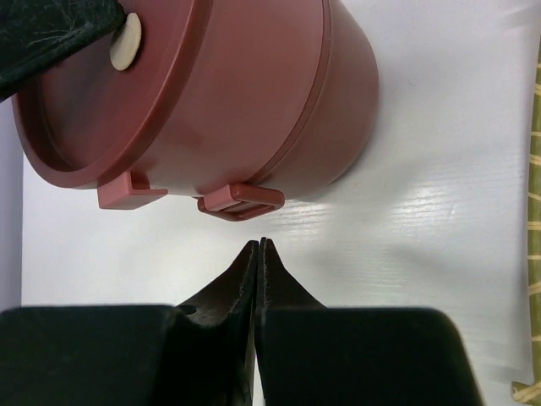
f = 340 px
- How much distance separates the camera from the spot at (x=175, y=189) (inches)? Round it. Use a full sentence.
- From the viewpoint of this photo, the spot at (x=175, y=189) is 6 inches away.
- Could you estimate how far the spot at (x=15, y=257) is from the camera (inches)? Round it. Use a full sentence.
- Seen from the camera, the spot at (x=15, y=257) lies at a depth of 24 inches.
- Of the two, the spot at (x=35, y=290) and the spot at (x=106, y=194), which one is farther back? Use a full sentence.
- For the spot at (x=35, y=290) versus the spot at (x=106, y=194), the deeper object is the spot at (x=35, y=290).
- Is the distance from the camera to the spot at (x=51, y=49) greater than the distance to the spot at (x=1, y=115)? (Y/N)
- N
